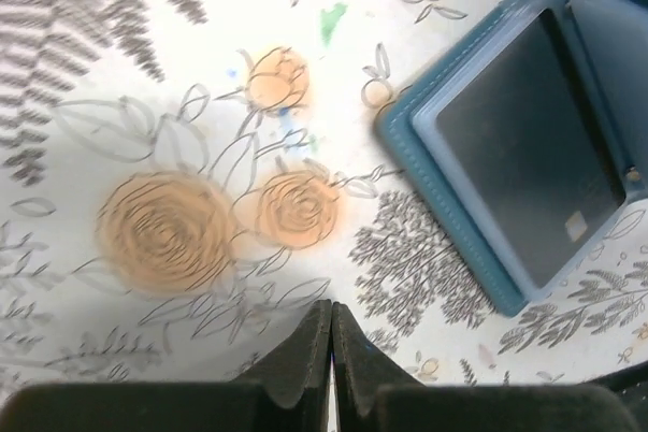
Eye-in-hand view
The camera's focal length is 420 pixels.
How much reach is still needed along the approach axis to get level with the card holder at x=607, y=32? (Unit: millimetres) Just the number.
46
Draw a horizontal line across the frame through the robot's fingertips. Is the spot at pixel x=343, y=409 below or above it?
below
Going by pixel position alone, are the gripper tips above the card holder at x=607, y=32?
no
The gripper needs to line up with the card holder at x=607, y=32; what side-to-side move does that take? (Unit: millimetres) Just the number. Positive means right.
80
